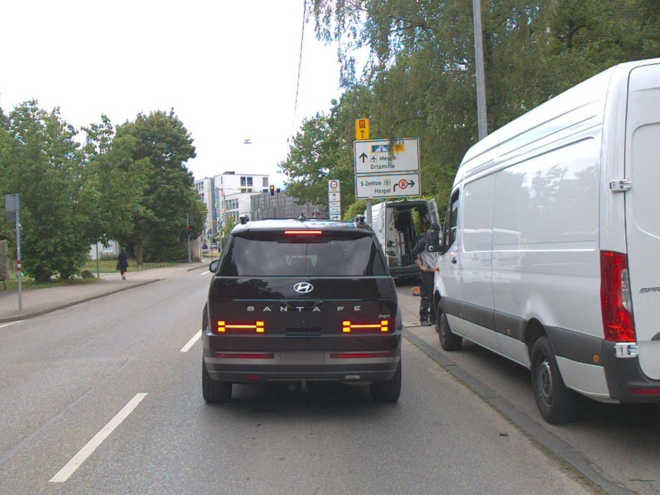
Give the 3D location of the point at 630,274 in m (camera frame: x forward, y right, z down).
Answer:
(5.17, 1.96, 0.17)

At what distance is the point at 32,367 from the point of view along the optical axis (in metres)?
10.1

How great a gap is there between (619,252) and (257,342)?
3.01 metres

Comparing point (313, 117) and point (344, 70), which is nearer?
point (344, 70)

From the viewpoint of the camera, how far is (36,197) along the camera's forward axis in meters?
32.7

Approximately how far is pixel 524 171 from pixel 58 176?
28852mm

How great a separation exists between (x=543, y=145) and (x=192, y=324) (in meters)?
9.54

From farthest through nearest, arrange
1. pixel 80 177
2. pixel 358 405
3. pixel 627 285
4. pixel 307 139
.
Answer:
pixel 307 139 > pixel 80 177 > pixel 358 405 > pixel 627 285

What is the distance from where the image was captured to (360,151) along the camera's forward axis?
24189mm

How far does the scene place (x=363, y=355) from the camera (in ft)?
21.8

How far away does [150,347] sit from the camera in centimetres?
1146

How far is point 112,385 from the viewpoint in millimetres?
8307

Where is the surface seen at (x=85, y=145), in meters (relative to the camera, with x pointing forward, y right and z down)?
(35.40, -11.20, -4.46)

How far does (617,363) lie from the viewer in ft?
17.1

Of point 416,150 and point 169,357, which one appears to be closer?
point 169,357

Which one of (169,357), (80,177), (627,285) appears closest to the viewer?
(627,285)

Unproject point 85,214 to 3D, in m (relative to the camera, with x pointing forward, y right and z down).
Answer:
(34.03, -10.74, -1.37)

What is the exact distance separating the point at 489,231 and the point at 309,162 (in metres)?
57.0

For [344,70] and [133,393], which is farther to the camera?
[344,70]

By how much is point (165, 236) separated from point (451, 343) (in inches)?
2092

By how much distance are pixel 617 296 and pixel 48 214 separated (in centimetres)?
3112

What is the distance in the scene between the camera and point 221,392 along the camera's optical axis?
7.34m

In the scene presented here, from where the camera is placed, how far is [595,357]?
18.4 feet
